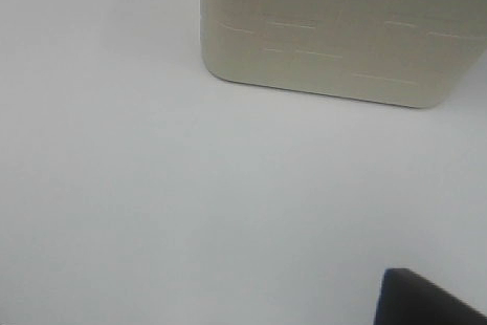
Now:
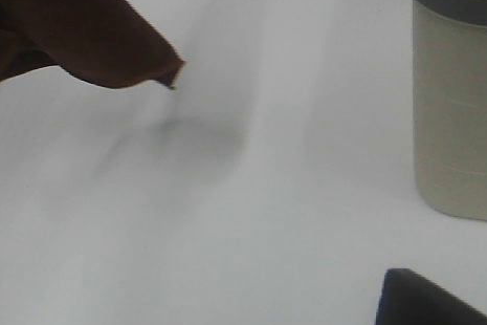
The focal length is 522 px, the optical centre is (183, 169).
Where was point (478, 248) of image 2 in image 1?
[270, 119]
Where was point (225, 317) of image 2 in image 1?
[51, 165]
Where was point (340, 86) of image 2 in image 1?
out of view
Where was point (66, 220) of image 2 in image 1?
out of view
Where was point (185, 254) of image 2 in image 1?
[15, 111]
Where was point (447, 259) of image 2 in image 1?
[246, 126]
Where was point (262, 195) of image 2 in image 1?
[96, 67]
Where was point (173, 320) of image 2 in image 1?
out of view
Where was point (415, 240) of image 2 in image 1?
[223, 111]
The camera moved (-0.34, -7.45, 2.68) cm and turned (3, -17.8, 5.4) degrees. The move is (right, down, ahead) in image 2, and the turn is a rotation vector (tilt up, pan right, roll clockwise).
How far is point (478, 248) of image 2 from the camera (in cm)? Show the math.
In image 1: (270, 119)
Lens distortion: small
Without the rotation = (270, 119) rotated by (-3, 17.8, -5.4) degrees = (446, 126)
Parallax in y = 126 - 248 = -122 px
Pixels from centre = 126 - 169 = -43 px
Depth = (focal length × move down - pixels from centre × move ahead) / parallax = (522 × (-7.45) - (-43) × 2.68) / (-122) = (-3888.9 - (-115.24)) / (-122) = -3773.66 / (-122) = 30.9 cm
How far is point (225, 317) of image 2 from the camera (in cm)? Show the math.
In image 1: (51, 165)
Lens distortion: small
Without the rotation = (51, 165) rotated by (-3, 17.8, -5.4) degrees = (217, 197)
Parallax in y = 197 - 317 = -120 px
Pixels from centre = 197 - 169 = 28 px
Depth = (focal length × move down - pixels from centre × move ahead) / parallax = (522 × (-7.45) - 28 × 2.68) / (-120) = (-3888.9 - 75.04) / (-120) = -3963.94 / (-120) = 33.0 cm
